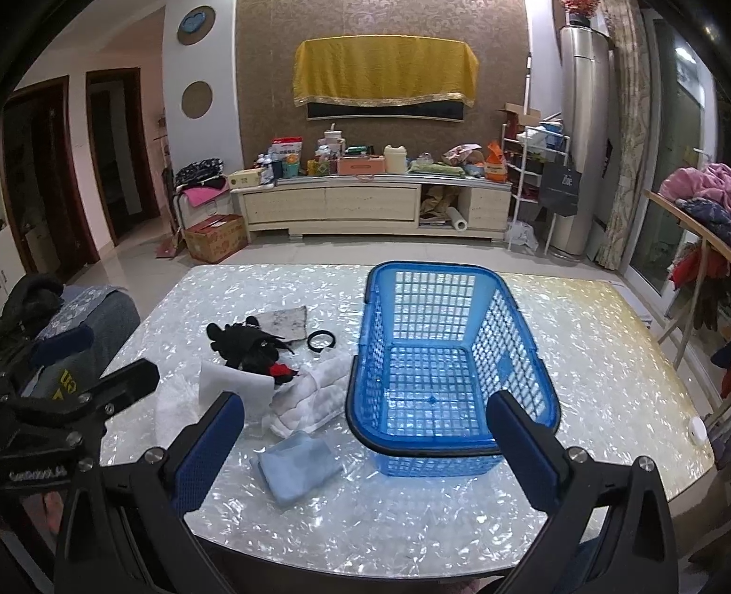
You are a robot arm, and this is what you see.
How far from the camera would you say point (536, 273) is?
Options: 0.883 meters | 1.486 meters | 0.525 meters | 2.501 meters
1.486 meters
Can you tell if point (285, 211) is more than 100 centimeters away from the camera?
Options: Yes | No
Yes
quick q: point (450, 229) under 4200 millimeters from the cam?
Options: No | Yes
Yes
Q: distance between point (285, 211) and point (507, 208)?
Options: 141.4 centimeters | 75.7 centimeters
141.4 centimeters
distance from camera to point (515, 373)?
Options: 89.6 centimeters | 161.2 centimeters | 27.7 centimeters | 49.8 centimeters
27.7 centimeters
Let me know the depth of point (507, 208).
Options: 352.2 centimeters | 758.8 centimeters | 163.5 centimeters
163.5 centimeters
